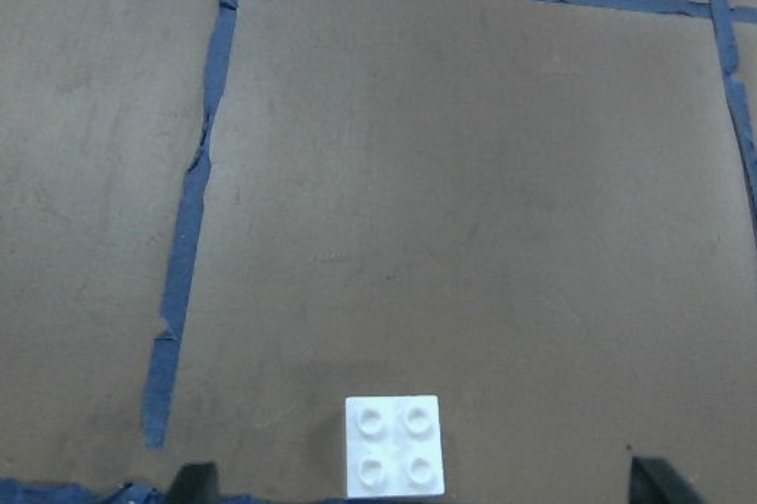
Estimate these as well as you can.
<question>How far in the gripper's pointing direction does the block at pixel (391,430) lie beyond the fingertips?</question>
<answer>63 mm more.</answer>
